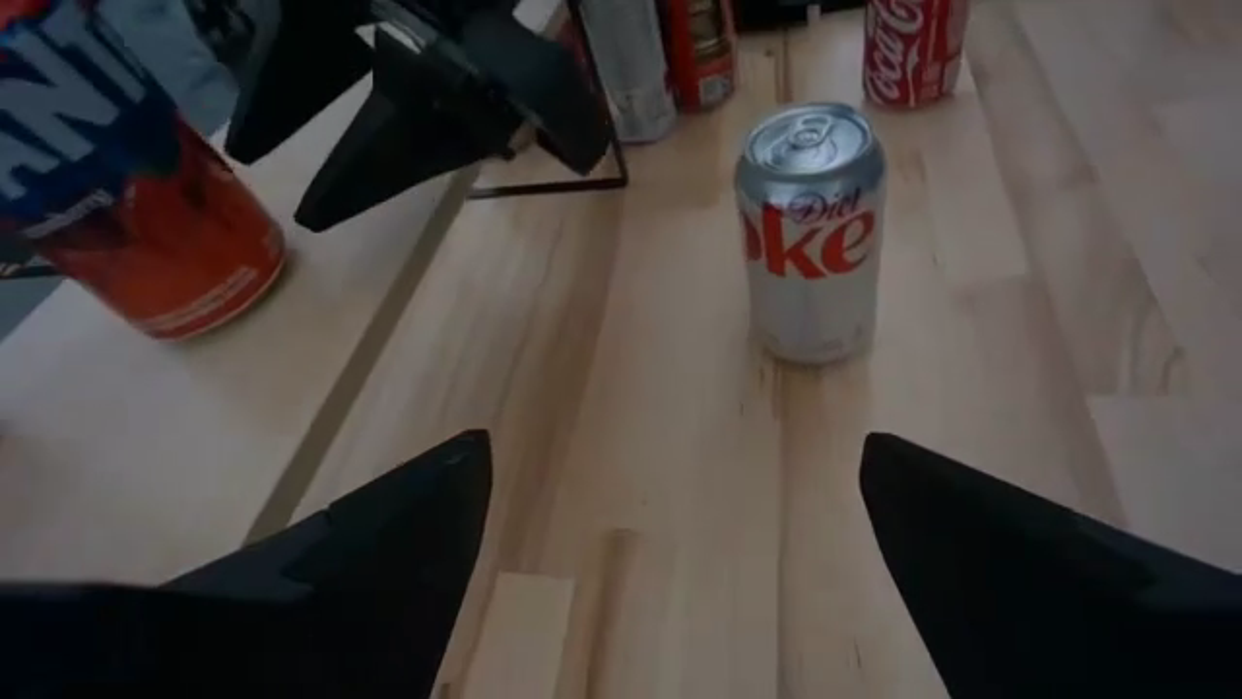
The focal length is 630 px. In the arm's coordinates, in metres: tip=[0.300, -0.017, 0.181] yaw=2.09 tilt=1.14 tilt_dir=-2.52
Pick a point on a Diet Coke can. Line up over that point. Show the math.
Diet Coke can: pixel (810, 232)
Going straight down, the gripper lands: below the picture
Offset right in the picture ≈ 0.052 m
Offset up in the picture ≈ 0.158 m
Picture right, in the arm's axes = (cos(yaw), sin(yaw)) = (cos(2.09), sin(2.09)) = (-0.496, 0.868)
Picture up, in the arm's axes = (-sin(yaw), cos(yaw)) = (-0.868, -0.496)
Move = offset right * picture right + offset up * picture up = 0.052 * (-0.496, 0.868) + 0.158 * (-0.868, -0.496) = (-0.163, -0.033) m
New position = tip + move = (0.300, -0.017) + (-0.163, -0.033) = (0.137, -0.050) m
Distance to move = sqrt((-0.163)^2 + (-0.033)^2) = 0.166 m
Lined up already (within 0.02 m)? 0.166 >= 0.02, so no
